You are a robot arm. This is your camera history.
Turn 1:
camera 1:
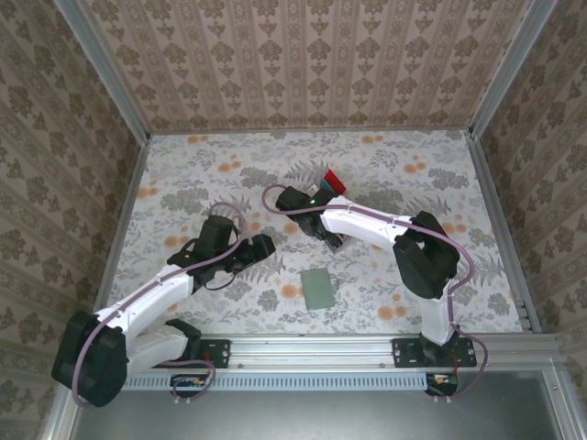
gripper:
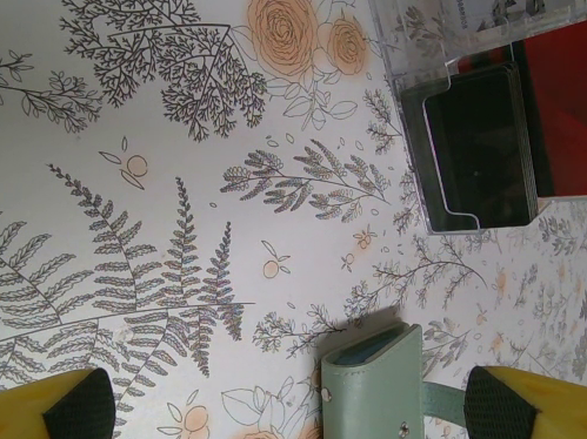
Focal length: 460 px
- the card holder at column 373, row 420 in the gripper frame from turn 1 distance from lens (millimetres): 222
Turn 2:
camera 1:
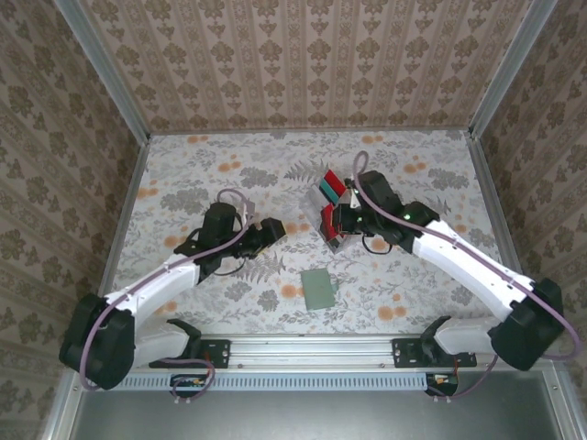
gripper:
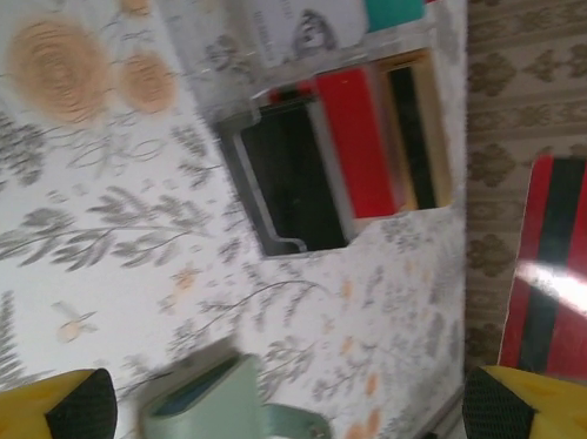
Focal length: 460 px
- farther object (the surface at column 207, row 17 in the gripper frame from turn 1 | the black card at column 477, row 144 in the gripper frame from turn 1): black card at column 477, row 144 in the gripper frame from turn 1
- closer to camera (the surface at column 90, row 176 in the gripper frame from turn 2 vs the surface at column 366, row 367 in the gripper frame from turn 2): surface at column 90, row 176 in the gripper frame from turn 2
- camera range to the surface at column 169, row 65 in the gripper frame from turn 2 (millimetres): 224
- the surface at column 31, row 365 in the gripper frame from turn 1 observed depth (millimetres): 136
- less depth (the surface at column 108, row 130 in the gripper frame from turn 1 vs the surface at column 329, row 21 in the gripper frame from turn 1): surface at column 108, row 130 in the gripper frame from turn 1
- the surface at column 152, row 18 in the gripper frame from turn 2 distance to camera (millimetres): 215
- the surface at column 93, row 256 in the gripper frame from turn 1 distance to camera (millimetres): 147
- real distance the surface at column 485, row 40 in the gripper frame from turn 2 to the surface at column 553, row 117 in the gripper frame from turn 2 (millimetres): 162
